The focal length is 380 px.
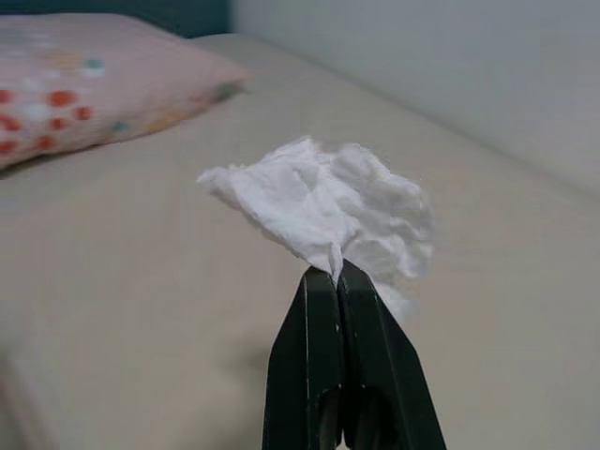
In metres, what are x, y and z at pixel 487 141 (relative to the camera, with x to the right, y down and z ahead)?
(0.417, -0.177, 0.847)

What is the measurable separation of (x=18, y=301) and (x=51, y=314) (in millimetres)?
44

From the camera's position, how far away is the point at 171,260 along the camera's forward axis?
0.496 meters

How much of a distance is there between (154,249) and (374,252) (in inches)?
17.11

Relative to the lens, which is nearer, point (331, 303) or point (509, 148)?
point (331, 303)

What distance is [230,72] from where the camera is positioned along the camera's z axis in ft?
2.696

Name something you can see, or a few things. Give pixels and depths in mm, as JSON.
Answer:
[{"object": "crumpled white tissue", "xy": [323, 211], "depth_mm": 126}]

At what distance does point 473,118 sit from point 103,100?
2.433 feet

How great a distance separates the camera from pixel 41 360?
396 mm

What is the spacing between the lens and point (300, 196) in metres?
0.126

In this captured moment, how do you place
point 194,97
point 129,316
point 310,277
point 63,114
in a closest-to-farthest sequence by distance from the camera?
1. point 310,277
2. point 129,316
3. point 63,114
4. point 194,97

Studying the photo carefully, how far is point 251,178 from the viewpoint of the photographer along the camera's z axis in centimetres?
12.3

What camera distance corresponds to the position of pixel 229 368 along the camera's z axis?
15.66 inches

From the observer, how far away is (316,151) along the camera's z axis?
142mm

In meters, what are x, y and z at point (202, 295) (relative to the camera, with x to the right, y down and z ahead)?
(-0.117, 0.090, 0.462)

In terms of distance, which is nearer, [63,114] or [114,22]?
[63,114]

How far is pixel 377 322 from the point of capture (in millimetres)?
76
